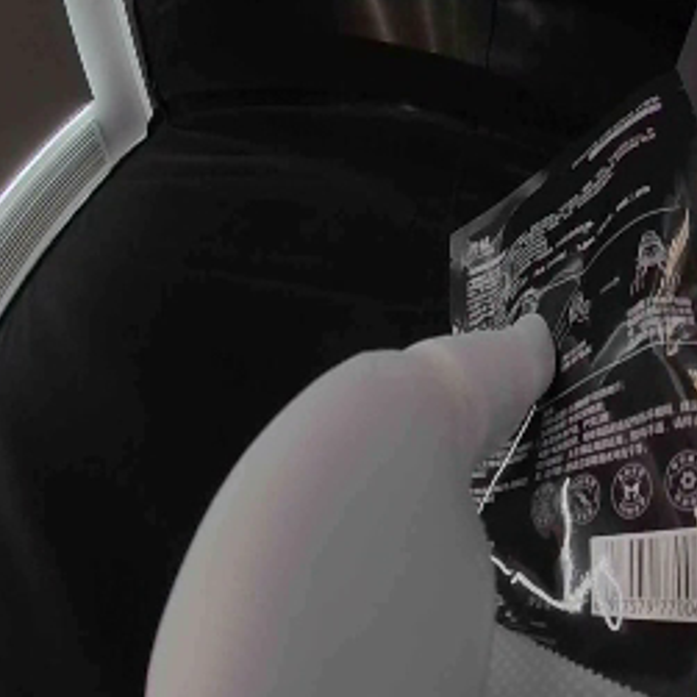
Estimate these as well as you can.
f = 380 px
- the spot at pixel (470, 62) depth estimate: 85cm
- sensor-to-spot at pixel (340, 26) distance: 90cm
- depth reading for the spot at pixel (168, 292): 86cm
- distance from the spot at pixel (340, 26) to the spot at pixel (390, 190): 40cm
- the spot at pixel (592, 90) depth estimate: 75cm
- viewer distance to the spot at pixel (104, 323): 85cm
